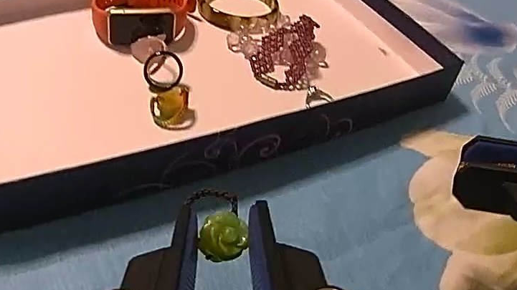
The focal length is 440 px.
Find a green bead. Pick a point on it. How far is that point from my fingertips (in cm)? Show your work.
Where the fingertips would meet: at (219, 219), depth ≈ 13.1 cm
Green bead: at (221, 235), depth ≈ 12.1 cm
Ahead = object depth - fingertip depth = 12.1 - 13.1 = -1.0 cm
Right of the fingertips ≈ 0.1 cm
Down from the fingertips ≈ 0.2 cm
Straight-line distance = √(ahead² + right² + down²) = √((-1.0)² + 0.1² + 0.2²) = 1.0 cm
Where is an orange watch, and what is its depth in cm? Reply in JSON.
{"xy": [130, 11], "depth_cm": 26.6}
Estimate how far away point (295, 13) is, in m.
0.34
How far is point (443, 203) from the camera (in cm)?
21.0
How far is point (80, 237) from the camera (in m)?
0.18
